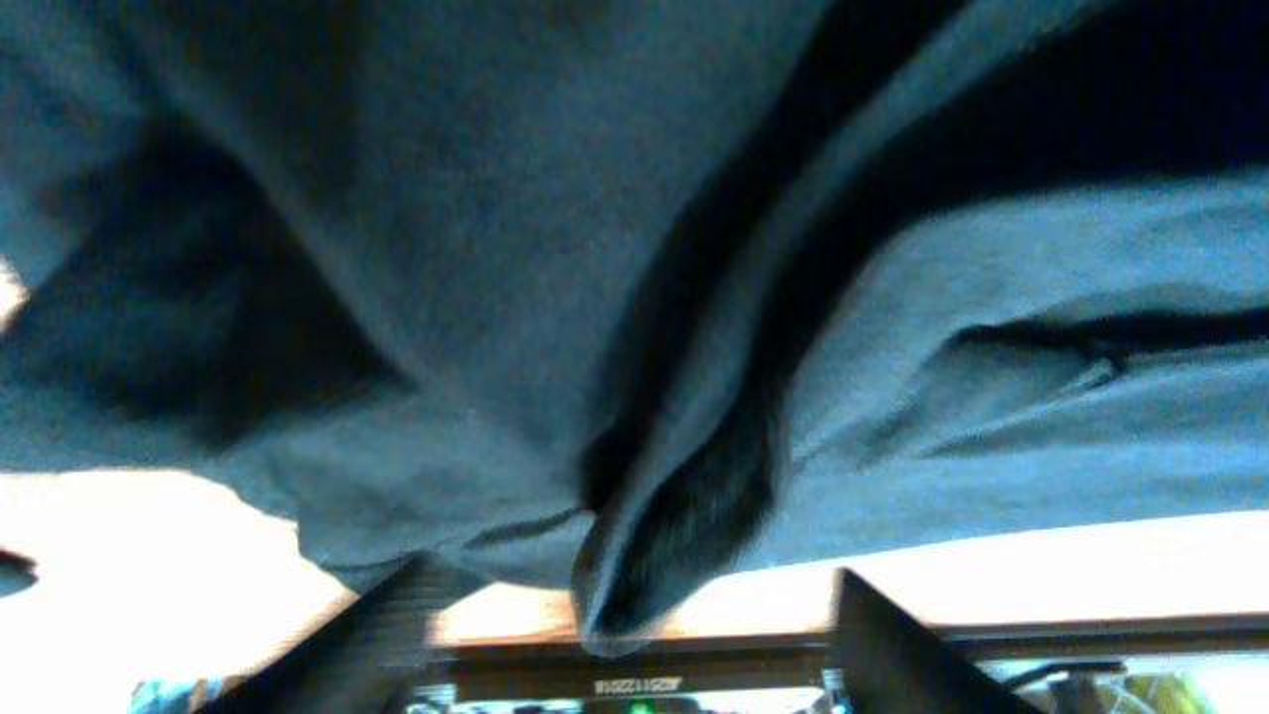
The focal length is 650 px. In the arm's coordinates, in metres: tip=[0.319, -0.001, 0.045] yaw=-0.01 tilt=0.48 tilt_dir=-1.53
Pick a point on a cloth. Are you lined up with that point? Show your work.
Cloth: at (623, 298)
Going straight down, the gripper lands at: (628, 403)
Error right in the picture ≈ -0.001 m
Error up in the picture ≈ 0.022 m
Picture right, in the arm's axes = (cos(yaw), sin(yaw)) = (cos(-0.01), sin(-0.01)) = (1.000, -0.010)
Picture up, in the arm's axes = (-sin(yaw), cos(yaw)) = (0.010, 1.000)
Move = error right × picture right + error up × picture up = -0.001 × (1.000, -0.010) + 0.022 × (0.010, 1.000) = (-0.001, 0.022) m
Goal = tip + move = (0.319, -0.001) + (-0.001, 0.022) = (0.318, 0.021) m
Length of the move = √((-0.001)² + 0.022²) = 0.022 m
Lined up (within 0.02 m)? 0.022 ≥ 0.02, so no
